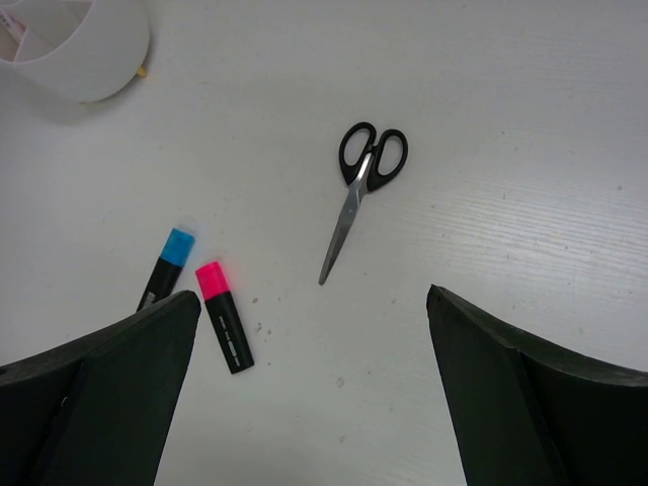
How far off is the spot at pixel (430, 52) from whoever took this picture?
38.6 centimeters.
How far off is the spot at pixel (362, 50) from whoever took this picture?
40.5 centimeters.
How far off is the spot at pixel (479, 295) from whoever took this picture?
33.1 centimeters.
How far off is the spot at pixel (553, 348) from whoever took this picture?
8.8 centimeters.
How far off is the spot at pixel (302, 447) from whoever took this picture?
34.1 centimeters.
How far off is the spot at pixel (382, 452) from whoever took this picture?
32.5 centimeters.
From the viewpoint of this shot, is the spot at pixel (134, 321) under 30 centimeters away? True or false?
True.
